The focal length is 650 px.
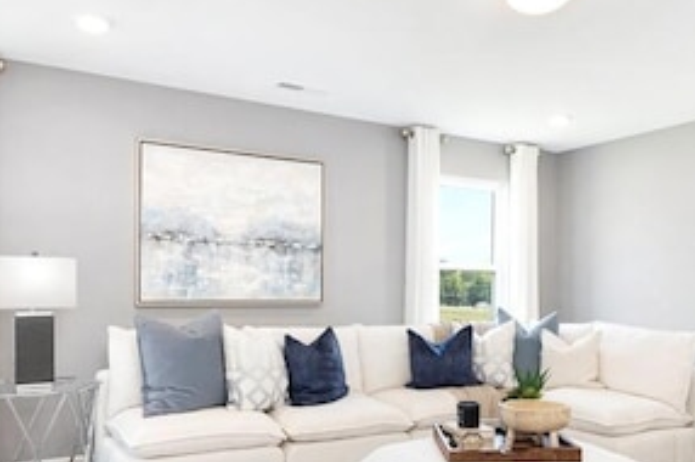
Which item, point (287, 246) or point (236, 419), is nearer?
point (236, 419)

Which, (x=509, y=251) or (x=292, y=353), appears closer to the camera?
(x=292, y=353)

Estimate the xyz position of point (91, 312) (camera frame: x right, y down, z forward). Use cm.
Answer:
(-164, 55, 432)

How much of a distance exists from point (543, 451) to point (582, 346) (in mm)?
2227

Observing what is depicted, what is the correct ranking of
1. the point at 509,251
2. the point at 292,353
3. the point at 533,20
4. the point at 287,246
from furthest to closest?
the point at 509,251 → the point at 287,246 → the point at 292,353 → the point at 533,20

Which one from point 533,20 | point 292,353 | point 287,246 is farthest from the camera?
point 287,246

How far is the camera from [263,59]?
4032mm

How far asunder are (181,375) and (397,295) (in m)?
2.21

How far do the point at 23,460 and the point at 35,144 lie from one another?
195cm

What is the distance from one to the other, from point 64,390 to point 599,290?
4.47 metres

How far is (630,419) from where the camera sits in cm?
369

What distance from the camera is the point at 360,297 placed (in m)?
5.22

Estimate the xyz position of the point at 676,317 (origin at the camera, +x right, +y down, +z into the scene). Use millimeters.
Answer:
(2709, 716, 5026)

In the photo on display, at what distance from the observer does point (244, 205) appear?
4.80m

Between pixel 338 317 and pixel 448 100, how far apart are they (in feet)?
6.05

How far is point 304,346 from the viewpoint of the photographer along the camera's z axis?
4.02m

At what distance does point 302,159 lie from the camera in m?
5.04

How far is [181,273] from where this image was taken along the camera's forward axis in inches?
180

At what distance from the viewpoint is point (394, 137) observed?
17.9 ft

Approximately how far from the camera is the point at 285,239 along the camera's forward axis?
16.1ft

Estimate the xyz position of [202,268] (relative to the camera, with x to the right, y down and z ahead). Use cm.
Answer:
(-99, 29, 464)

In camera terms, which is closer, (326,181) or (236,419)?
(236,419)

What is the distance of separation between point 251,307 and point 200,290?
1.29 ft
